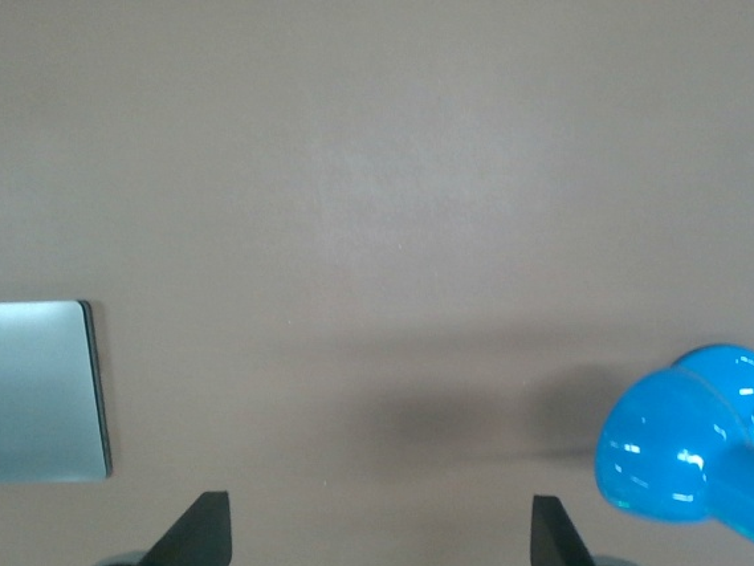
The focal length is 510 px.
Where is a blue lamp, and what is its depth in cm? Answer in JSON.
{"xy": [709, 452], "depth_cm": 32.7}
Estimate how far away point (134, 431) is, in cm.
59.3
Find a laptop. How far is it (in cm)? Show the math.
Position in the image: (48, 393)
Edge pixels: (48, 302), (53, 482)
Size in the image = √((53 - 48)² + (482 - 302)²) = 180 px
Real size ≈ 21.4 cm
Depth = focal length · real size / size in the image = 510 · 21.4 / 180 = 60.6 cm
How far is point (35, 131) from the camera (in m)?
0.551
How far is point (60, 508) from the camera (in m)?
0.610
